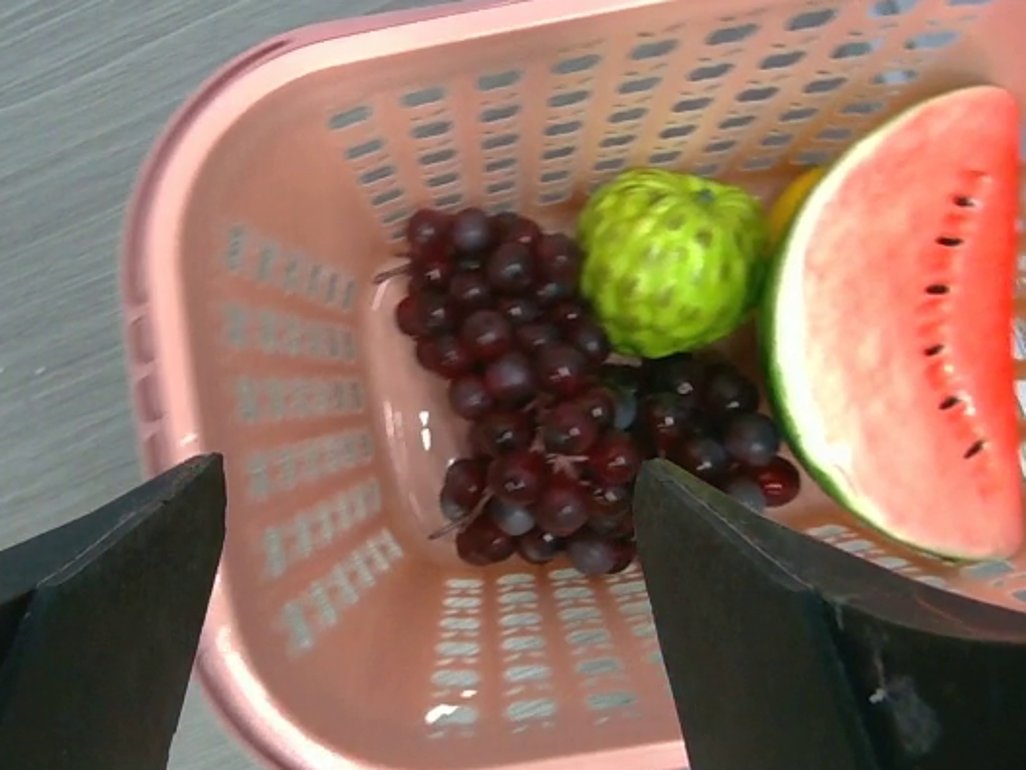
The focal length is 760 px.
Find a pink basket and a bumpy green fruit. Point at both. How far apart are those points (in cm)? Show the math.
Pink basket: pixel (416, 683), depth ~ 22.7 cm
Bumpy green fruit: pixel (673, 245), depth ~ 26.9 cm
Difference in the image plane ~ 16.5 cm
Depth difference = 26.9 - 22.7 = 4.2 cm
Straight-line distance = sqrt(difference in the image plane**2 + depth difference**2) = sqrt(16.5**2 + 4.2**2) = 17.0 cm
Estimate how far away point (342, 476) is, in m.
0.287
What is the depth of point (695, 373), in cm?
30.5
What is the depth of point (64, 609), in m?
0.087
